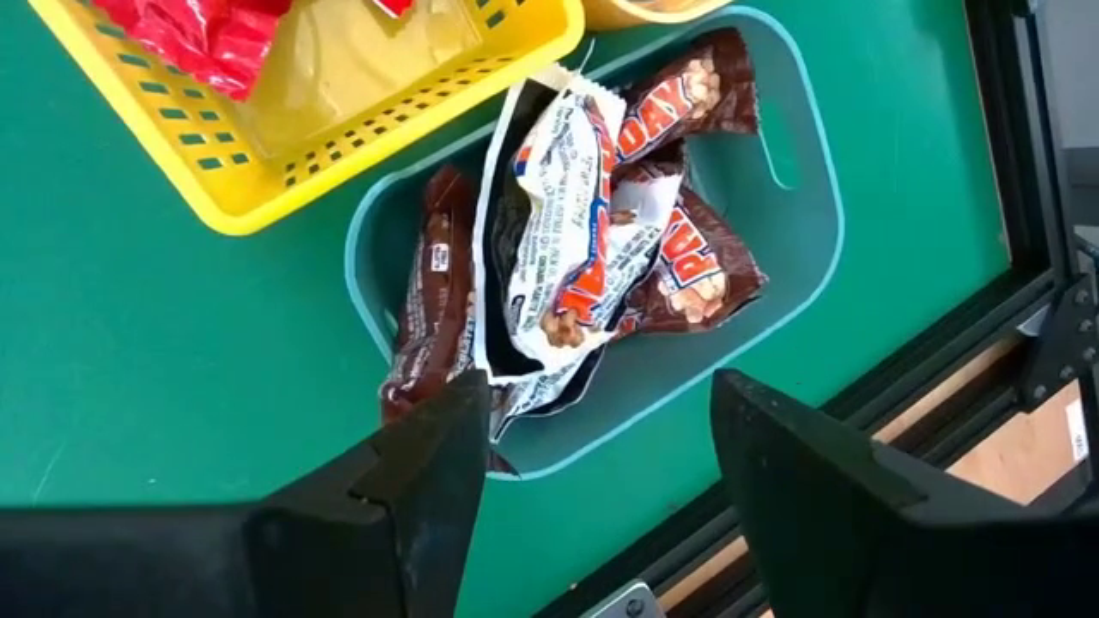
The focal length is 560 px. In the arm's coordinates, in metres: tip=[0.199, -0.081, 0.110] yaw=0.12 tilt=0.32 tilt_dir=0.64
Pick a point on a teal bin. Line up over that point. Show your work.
Teal bin: at (782, 163)
Going straight down, the gripper lands at: (546, 349)
Offset right in the picture ≈ 0.099 m
Offset up in the picture ≈ 0.052 m
Picture right, in the arm's axes = (cos(yaw), sin(yaw)) = (cos(0.12), sin(0.12)) = (0.993, 0.120)
Picture up, in the arm's axes = (-sin(yaw), cos(yaw)) = (-0.120, 0.993)
Move = offset right × picture right + offset up × picture up = 0.099 × (0.993, 0.120) + 0.052 × (-0.120, 0.993) = (0.092, 0.064) m
Target = tip + move = (0.199, -0.081) + (0.092, 0.064) = (0.291, -0.017) m
Length of the move = √(0.092² + 0.064²) = 0.112 m
Lined up before the move (within 0.02 m)? 0.112 ≥ 0.02, so no
